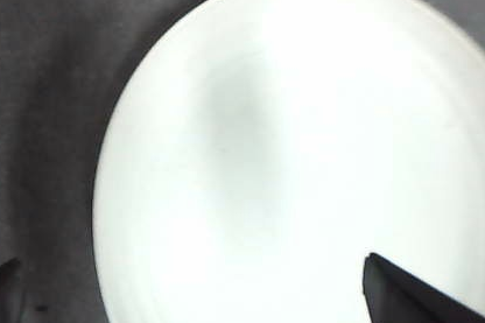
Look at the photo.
the white plate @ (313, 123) distance to camera = 23.9 cm.
the white plate offset from gripper (L/R) = Right 5.2 cm.
